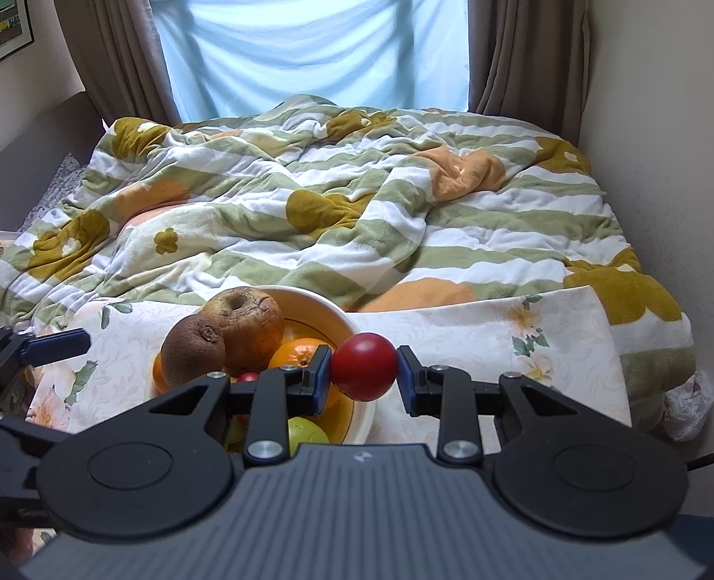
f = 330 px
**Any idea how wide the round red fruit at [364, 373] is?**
A grasp on the round red fruit at [364, 373] requires a jaw opening of about 28 millimeters.

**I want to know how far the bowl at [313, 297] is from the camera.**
From where the picture was taken, the bowl at [313, 297] is about 280 millimeters away.

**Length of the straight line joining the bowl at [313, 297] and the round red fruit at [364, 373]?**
The distance from the bowl at [313, 297] to the round red fruit at [364, 373] is 162 millimeters.

